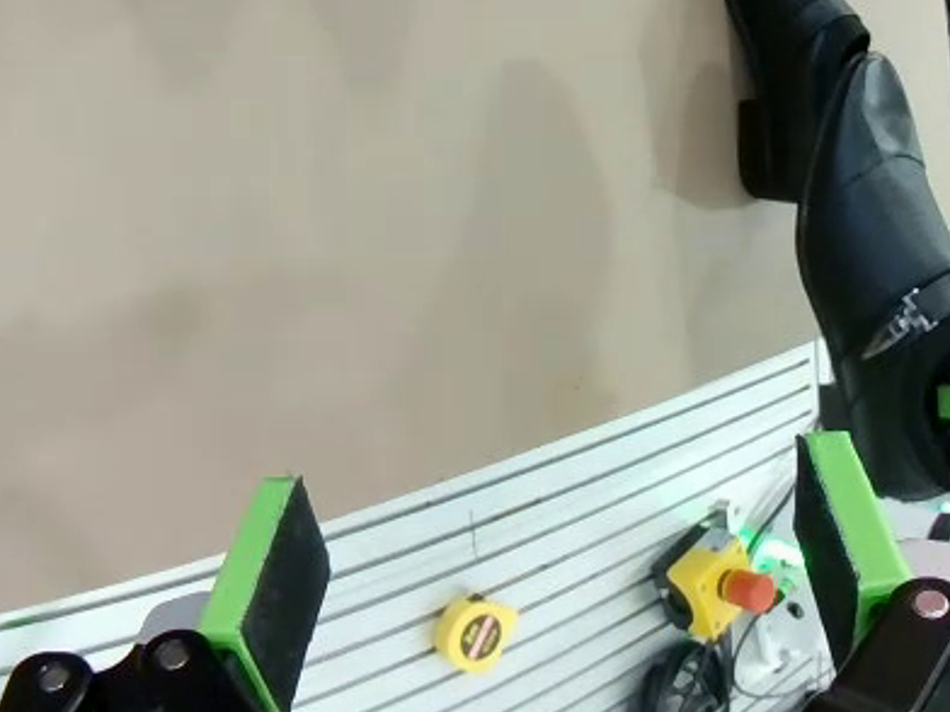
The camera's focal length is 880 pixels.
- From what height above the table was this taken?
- Around 39.5cm
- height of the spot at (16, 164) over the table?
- Around 0.0cm
